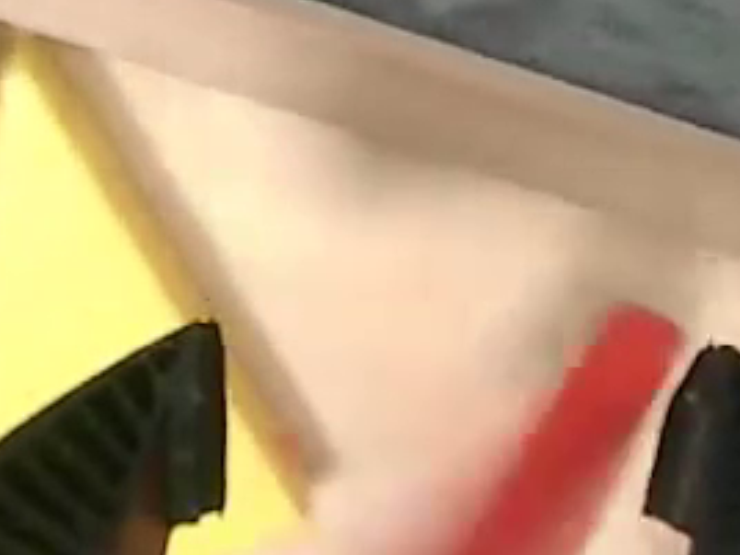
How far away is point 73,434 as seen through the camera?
0.359 ft

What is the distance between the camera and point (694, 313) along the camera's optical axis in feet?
0.511

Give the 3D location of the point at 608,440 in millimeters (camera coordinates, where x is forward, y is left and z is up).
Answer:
(153, -29, -19)

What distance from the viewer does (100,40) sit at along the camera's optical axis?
5.07 inches

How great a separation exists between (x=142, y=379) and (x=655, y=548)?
87 mm

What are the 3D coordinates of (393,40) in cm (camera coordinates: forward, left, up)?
(13.2, -0.3, 2.5)

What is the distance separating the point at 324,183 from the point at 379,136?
1.3 centimetres

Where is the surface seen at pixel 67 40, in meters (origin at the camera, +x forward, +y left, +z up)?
(0.135, 0.034, 0.026)

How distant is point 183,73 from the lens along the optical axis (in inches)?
5.15

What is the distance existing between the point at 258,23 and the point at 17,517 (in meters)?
0.056

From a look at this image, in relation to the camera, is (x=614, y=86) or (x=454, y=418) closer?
(x=614, y=86)

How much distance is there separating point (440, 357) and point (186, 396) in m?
0.050

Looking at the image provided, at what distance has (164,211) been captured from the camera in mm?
147

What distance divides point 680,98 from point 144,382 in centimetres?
6.9

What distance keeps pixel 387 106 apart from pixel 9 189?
0.043 metres

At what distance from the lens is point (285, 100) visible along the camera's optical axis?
0.434 ft

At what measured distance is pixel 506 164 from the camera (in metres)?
0.137

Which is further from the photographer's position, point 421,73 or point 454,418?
point 454,418

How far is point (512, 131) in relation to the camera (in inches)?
5.31

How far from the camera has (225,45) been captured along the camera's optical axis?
0.129 metres
